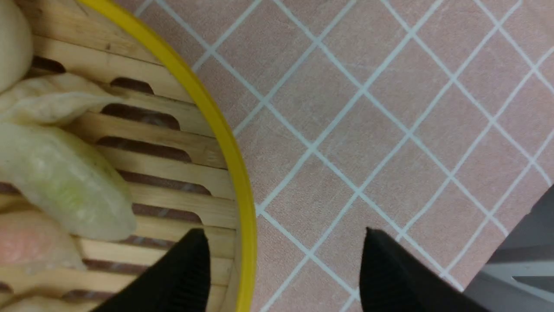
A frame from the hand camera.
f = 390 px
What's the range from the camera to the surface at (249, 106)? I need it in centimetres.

20.8 centimetres

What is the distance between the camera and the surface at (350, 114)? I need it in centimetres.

22.3 centimetres

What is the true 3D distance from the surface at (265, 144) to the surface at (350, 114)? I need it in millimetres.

52 millimetres

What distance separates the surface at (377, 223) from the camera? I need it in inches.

9.1 inches

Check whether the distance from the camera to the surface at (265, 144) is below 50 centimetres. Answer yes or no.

Yes

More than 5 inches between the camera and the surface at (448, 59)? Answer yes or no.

Yes

